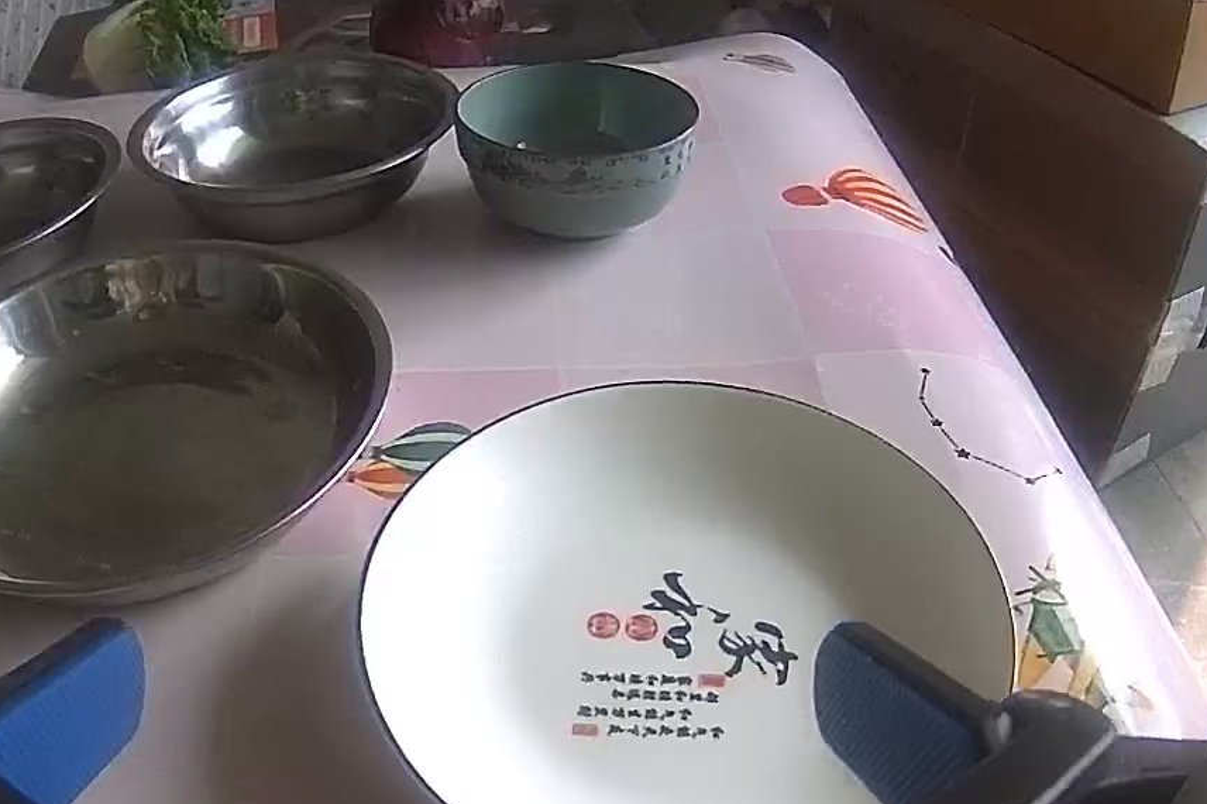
Question: So the gripper opens to 20 cm. Is the teal bowl seen at (566, 120) narrow enough for it? True or false?
Answer: True

Question: Seen from the wrist camera, is moving the teal bowl seen at (566, 120) toward the wide steel bowl seen at (150, 412) a move to the right or to the left?
Answer: left

Question: In the displayed image, does the wide steel bowl seen at (150, 412) lie down or up relative to the teal bowl seen at (566, 120)?
Answer: down

Question: Measured from the camera's view, what's the offset of the small steel bowl seen at (291, 145) from the teal bowl seen at (566, 120) in left/right, up/down and forward/back? Give it in cm. Positive means left and up and forward.
Answer: 14.7, -0.5, 3.2

